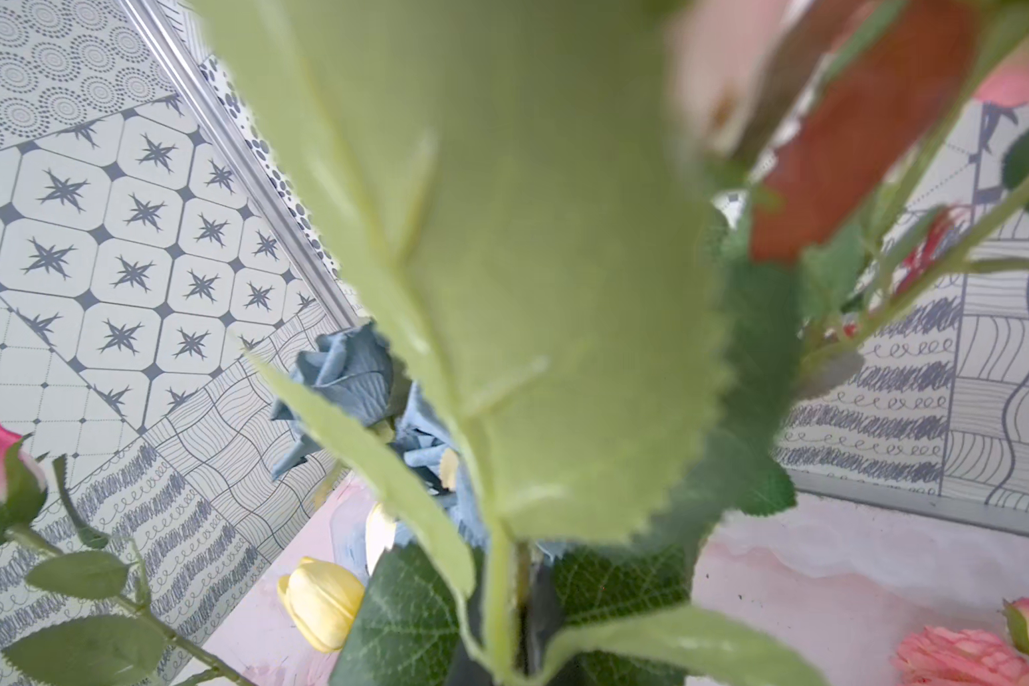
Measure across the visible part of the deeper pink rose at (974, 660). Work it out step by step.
True size ≈ 3.4 cm
Edges: (970, 681), (981, 630)
Apparent size = sqrt((981 - 970)^2 + (681 - 630)^2) = 52 px
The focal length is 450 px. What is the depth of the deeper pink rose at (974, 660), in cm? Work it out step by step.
Depth = focal length * true size / apparent size = 450 * 3.4 / 52 = 29.4 cm
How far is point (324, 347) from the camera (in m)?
0.19
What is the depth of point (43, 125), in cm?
53.4
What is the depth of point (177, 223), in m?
0.64
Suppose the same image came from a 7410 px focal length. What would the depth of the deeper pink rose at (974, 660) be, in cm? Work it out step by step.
Depth = focal length * true size / apparent size = 7410 * 3.4 / 52 = 484.5 cm
